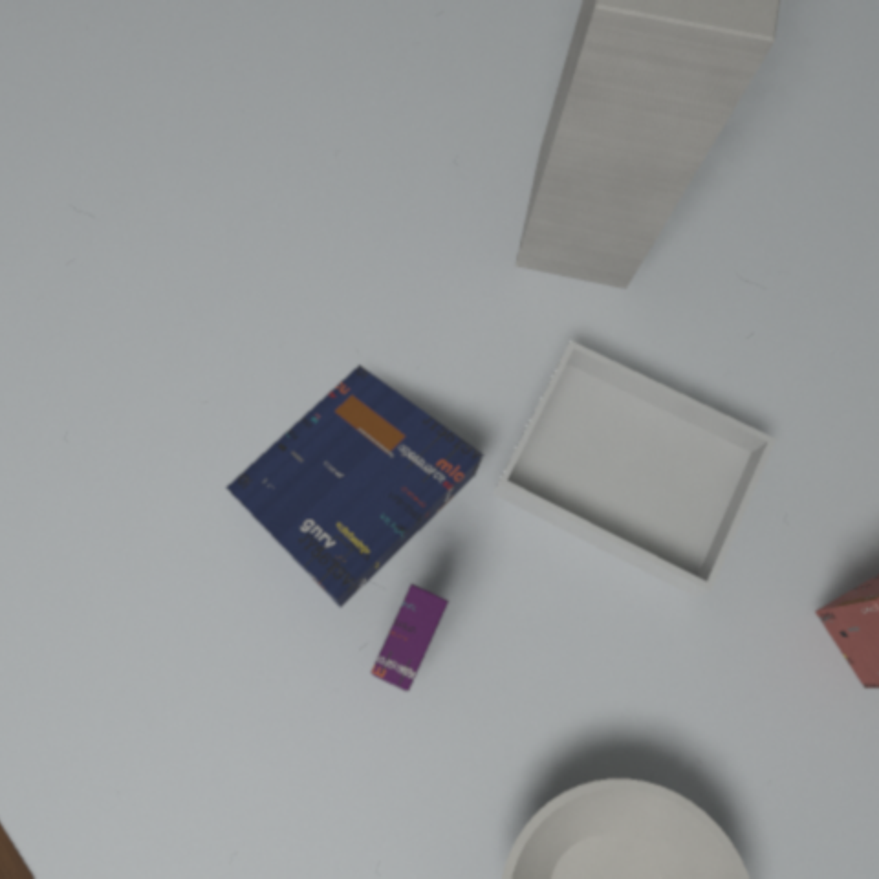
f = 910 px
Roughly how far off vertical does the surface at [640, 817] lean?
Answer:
about 34°
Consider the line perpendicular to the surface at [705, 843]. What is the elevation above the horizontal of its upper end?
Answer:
about 32°
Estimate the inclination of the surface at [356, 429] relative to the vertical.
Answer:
about 63°
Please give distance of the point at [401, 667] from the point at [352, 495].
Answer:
about 3.5 inches
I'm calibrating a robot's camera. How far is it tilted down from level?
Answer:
about 74°
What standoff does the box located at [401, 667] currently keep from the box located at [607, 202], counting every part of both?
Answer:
about 6.8 inches
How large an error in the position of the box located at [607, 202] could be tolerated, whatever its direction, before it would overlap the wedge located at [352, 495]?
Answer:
about 3.6 inches
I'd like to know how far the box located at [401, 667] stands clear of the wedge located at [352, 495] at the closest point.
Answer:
about 0.7 inches
